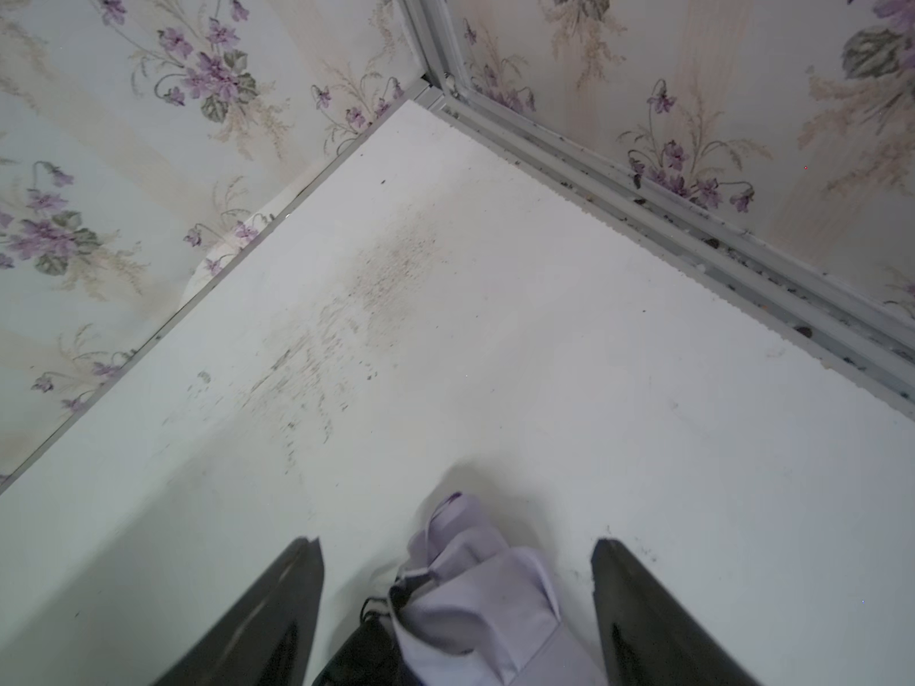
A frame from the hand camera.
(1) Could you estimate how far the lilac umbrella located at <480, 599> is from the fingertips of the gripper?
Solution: 11.0 cm.
